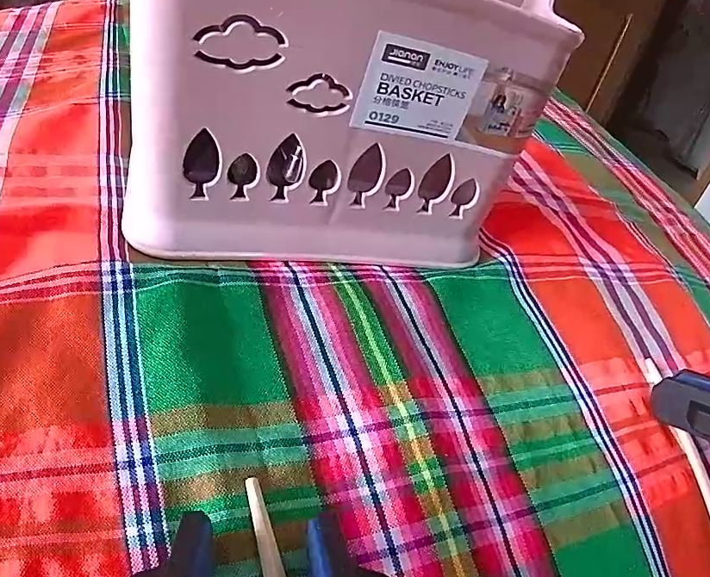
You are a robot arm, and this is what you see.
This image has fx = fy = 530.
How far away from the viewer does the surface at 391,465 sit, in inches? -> The depth is 5.6 inches.
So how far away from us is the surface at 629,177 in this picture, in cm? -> It's 39.0 centimeters away.
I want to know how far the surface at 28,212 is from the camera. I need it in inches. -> Approximately 6.8 inches.
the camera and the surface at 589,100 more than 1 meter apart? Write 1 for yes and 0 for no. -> 1
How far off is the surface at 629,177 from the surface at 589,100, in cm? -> Roughly 150.6 centimeters in a straight line.
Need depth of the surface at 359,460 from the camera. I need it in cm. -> It's about 14.2 centimeters away.
